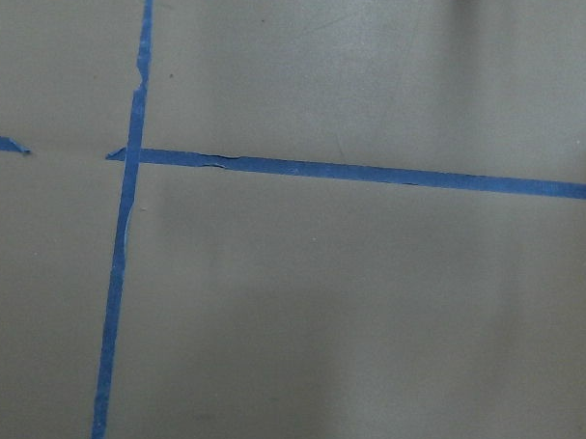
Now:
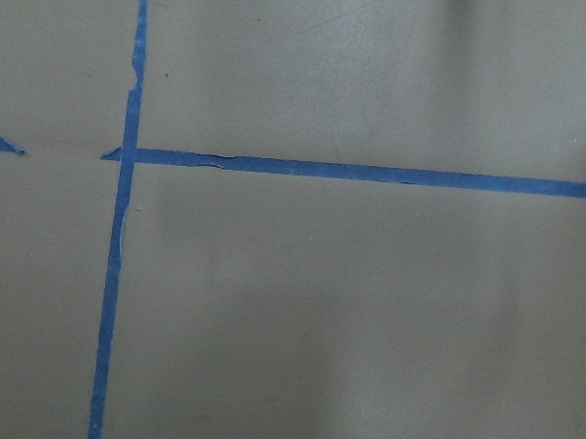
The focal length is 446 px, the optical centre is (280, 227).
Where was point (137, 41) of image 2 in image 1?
[142, 42]
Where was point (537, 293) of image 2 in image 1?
[539, 294]
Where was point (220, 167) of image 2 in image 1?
[224, 167]
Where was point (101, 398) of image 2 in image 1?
[105, 397]
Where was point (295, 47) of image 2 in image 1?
[299, 49]
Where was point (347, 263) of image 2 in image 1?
[350, 264]
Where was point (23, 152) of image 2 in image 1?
[29, 152]
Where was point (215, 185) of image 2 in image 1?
[219, 186]
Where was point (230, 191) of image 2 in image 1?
[234, 191]
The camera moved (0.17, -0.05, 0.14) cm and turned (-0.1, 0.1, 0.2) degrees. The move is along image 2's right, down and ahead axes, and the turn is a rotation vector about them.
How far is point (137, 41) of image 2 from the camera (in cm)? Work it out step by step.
In image 1: (142, 42)
Lens distortion: small
With the camera's turn undone = (142, 42) rotated by (0.1, -0.1, -0.2) degrees = (140, 41)
Disparity in x = 140 - 137 = 3 px, too small to triangulate
Depth by eye ≈ 31.2 cm
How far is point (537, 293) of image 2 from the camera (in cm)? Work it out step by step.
In image 1: (539, 294)
Lens distortion: small
With the camera's turn undone = (539, 294) rotated by (0.1, -0.1, -0.2) degrees = (538, 292)
Disparity in x = 538 - 537 = 1 px, too small to triangulate
Depth by eye ≈ 28.8 cm
